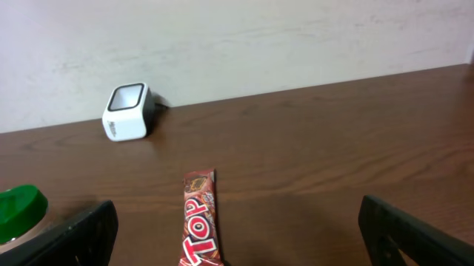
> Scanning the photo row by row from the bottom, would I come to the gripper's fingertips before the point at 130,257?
No
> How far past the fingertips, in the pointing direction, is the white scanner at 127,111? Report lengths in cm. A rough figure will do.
38 cm
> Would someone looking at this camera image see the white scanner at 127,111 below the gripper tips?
No
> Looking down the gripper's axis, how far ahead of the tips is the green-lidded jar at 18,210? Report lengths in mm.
115 mm
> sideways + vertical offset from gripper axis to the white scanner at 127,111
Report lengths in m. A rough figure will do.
0.22 m to the left / 0.09 m down
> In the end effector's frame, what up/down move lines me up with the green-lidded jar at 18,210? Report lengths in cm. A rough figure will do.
10 cm down
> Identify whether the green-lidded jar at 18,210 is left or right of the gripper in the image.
Left
